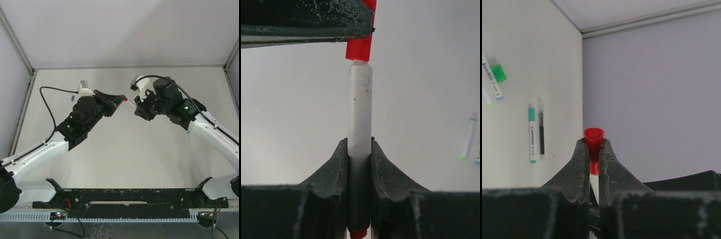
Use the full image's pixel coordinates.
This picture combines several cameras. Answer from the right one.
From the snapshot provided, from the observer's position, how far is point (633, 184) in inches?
3.29

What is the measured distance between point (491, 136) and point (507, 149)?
1.86 inches

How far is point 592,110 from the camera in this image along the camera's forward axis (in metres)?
0.836

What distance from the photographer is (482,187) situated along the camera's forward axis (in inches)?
15.59

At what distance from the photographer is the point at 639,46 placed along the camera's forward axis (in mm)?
808

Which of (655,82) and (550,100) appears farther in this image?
(655,82)

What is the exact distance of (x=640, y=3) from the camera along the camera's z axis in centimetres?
72.1

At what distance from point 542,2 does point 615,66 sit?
32.0cm

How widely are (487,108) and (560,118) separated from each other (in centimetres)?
25.0

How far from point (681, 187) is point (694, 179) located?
0.040 feet

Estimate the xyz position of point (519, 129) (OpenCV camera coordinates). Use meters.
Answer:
(-0.171, 0.022, 0.493)

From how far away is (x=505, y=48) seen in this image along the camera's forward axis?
1.544ft

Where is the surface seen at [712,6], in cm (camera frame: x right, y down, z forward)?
(34.2, -35.1, 73.1)

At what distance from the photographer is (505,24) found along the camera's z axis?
47.5 cm

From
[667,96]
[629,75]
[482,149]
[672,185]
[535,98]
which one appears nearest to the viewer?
[672,185]

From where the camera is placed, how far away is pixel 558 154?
63.5cm

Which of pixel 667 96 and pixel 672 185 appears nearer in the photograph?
pixel 672 185
